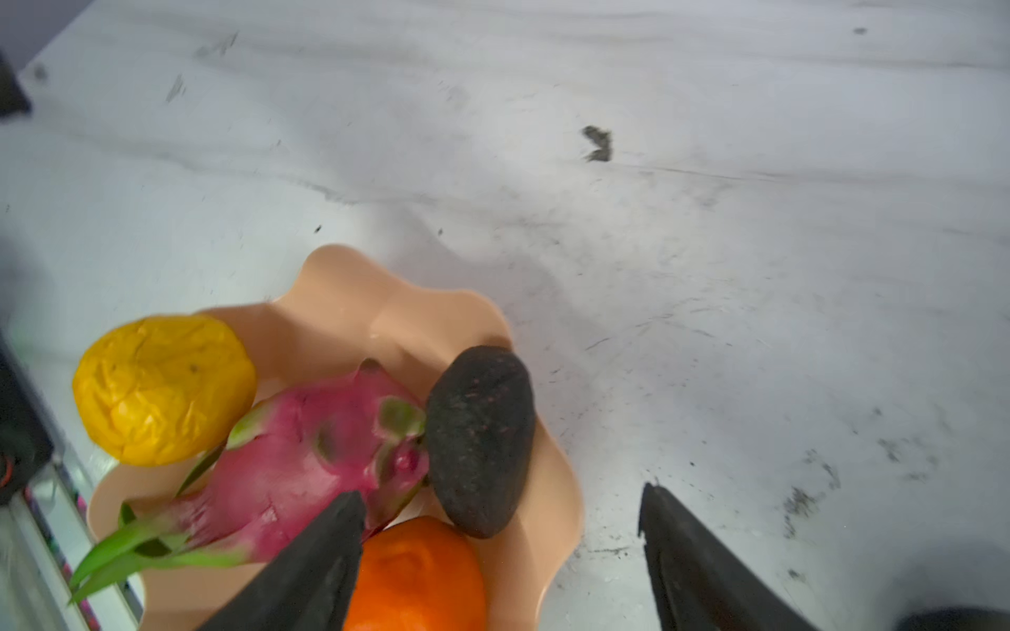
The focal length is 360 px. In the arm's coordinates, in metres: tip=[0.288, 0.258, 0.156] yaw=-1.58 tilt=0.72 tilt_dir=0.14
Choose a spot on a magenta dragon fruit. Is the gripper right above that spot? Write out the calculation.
Magenta dragon fruit: at (324, 441)
Where the gripper would land: (513, 466)
Offset right in the picture ≈ -0.083 m
Offset up in the picture ≈ 0.009 m
Picture right, in the arm's axes = (cos(yaw), sin(yaw)) = (cos(-1.58), sin(-1.58)) = (-0.009, -1.000)
Picture up, in the arm's axes = (-sin(yaw), cos(yaw)) = (1.000, -0.009)
Move = offset right · picture right + offset up · picture up = -0.083 · (-0.009, -1.000) + 0.009 · (1.000, -0.009) = (0.010, 0.083) m
Goal = tip + move = (0.288, 0.258) + (0.010, 0.083) = (0.298, 0.341) m
Distance to move = √(0.010² + 0.083²) = 0.084 m
Lined up (within 0.02 m)? 0.084 ≥ 0.02, so no
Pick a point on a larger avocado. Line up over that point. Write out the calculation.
Larger avocado: at (482, 417)
Where the gripper would land: (513, 466)
Offset right in the picture ≈ -0.011 m
Offset up in the picture ≈ 0.020 m
Picture right, in the arm's axes = (cos(yaw), sin(yaw)) = (cos(-1.58), sin(-1.58)) = (-0.009, -1.000)
Picture up, in the arm's axes = (-sin(yaw), cos(yaw)) = (1.000, -0.009)
Move = offset right · picture right + offset up · picture up = -0.011 · (-0.009, -1.000) + 0.020 · (1.000, -0.009) = (0.020, 0.011) m
Goal = tip + move = (0.288, 0.258) + (0.020, 0.011) = (0.308, 0.269) m
Distance to move = √(0.020² + 0.011²) = 0.023 m
Already lined up (within 0.02 m)? 0.023 ≥ 0.02, so no
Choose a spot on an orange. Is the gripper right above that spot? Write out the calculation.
Orange: at (166, 375)
Where the gripper would land: (513, 466)
Offset right in the picture ≈ -0.153 m
Offset up in the picture ≈ 0.036 m
Picture right, in the arm's axes = (cos(yaw), sin(yaw)) = (cos(-1.58), sin(-1.58)) = (-0.009, -1.000)
Picture up, in the arm's axes = (-sin(yaw), cos(yaw)) = (1.000, -0.009)
Move = offset right · picture right + offset up · picture up = -0.153 · (-0.009, -1.000) + 0.036 · (1.000, -0.009) = (0.037, 0.153) m
Goal = tip + move = (0.288, 0.258) + (0.037, 0.153) = (0.325, 0.411) m
Distance to move = √(0.037² + 0.153²) = 0.157 m
Lined up (within 0.02 m)? 0.157 ≥ 0.02, so no
